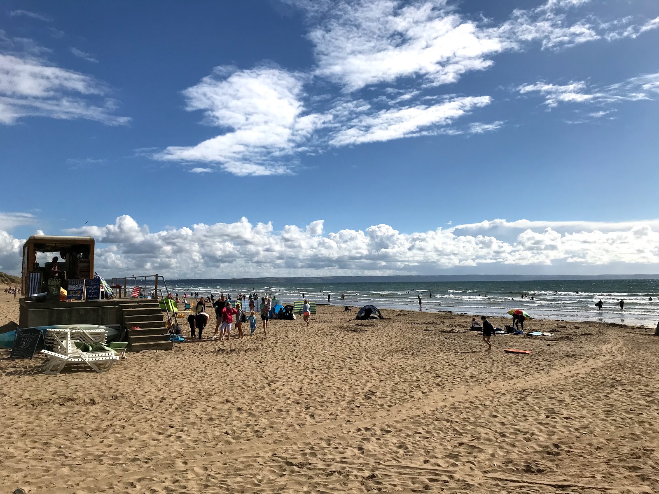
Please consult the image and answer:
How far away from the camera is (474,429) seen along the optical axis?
663 centimetres

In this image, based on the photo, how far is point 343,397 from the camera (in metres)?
8.15

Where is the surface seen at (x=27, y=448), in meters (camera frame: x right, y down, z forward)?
(-3.89, 2.60, 5.33)

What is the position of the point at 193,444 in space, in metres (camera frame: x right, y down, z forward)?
(-1.88, 2.74, 5.72)

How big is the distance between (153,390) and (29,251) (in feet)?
32.4

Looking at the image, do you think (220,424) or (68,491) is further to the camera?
(220,424)

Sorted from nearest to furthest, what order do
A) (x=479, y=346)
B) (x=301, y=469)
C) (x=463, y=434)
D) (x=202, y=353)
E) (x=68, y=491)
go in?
1. (x=68, y=491)
2. (x=301, y=469)
3. (x=463, y=434)
4. (x=202, y=353)
5. (x=479, y=346)

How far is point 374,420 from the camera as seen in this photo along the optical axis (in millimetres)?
6930

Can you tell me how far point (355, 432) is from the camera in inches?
252

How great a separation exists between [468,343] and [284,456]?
40.3 feet

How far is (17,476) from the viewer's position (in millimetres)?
4586

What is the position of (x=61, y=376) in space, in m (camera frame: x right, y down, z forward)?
(-5.79, 2.81, 8.95)

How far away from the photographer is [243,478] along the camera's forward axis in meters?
4.83

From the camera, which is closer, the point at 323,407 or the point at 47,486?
the point at 47,486

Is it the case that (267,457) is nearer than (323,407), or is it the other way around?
(267,457)

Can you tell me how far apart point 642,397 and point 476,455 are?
5.37 metres

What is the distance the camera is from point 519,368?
445 inches

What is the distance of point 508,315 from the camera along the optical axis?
34.2m

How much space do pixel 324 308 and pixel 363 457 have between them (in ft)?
111

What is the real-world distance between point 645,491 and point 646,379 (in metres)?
7.16

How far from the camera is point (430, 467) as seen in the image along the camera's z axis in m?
5.27

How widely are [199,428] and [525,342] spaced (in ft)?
47.3

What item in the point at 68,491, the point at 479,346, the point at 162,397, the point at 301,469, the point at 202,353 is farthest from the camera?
the point at 479,346
